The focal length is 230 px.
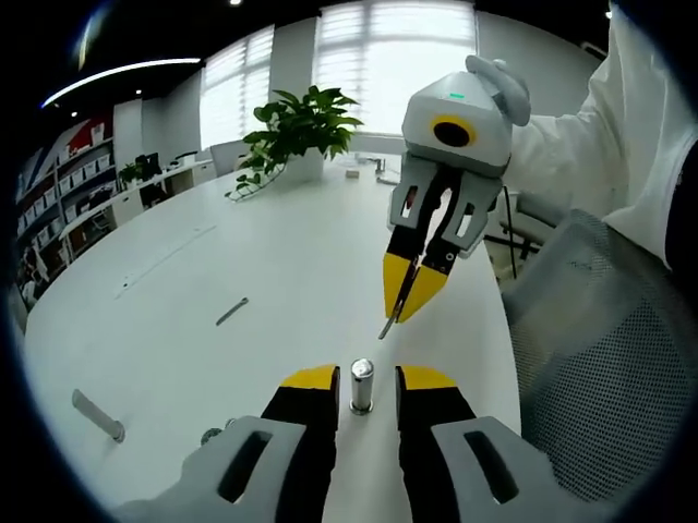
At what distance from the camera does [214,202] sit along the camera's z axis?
601 millimetres

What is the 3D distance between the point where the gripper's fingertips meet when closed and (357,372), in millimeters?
9

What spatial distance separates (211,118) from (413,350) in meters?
4.240

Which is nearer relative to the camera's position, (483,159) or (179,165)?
(483,159)

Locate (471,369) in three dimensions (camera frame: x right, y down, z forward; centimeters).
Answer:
(10.2, 9.9, 18.5)

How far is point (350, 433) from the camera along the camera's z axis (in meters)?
0.138

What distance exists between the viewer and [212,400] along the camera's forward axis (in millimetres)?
142

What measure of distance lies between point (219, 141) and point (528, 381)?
4100 millimetres

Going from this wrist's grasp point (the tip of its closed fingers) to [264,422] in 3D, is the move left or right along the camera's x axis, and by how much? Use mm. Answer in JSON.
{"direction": "left", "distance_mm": 35}

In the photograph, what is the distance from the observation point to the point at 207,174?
7.559 ft

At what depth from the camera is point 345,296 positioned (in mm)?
270

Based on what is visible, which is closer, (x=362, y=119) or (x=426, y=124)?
(x=426, y=124)

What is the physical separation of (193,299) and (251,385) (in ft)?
0.536

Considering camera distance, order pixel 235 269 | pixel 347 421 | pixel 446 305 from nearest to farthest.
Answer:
1. pixel 347 421
2. pixel 446 305
3. pixel 235 269

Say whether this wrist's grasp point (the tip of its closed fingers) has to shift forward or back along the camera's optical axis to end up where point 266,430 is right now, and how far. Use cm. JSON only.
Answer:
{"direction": "back", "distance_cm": 6.3}

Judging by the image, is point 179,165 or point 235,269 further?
point 179,165

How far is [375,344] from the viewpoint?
0.698ft

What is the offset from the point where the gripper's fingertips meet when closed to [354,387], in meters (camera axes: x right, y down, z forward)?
(-0.009, 0.017, 0.014)

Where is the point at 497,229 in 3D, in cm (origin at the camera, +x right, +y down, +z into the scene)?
(139.1, -37.8, 209.5)

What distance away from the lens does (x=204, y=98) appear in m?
2.379

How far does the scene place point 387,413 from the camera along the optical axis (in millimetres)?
154

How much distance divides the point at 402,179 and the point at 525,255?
203.7 cm

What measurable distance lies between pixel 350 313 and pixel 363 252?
5.28 inches

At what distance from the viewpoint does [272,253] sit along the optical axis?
34.8cm

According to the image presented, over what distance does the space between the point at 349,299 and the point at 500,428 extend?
0.227 m

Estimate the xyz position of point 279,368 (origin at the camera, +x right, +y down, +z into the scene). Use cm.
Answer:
(-7.6, 9.3, 18.2)

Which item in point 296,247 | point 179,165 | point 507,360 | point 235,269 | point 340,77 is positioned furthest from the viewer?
point 179,165
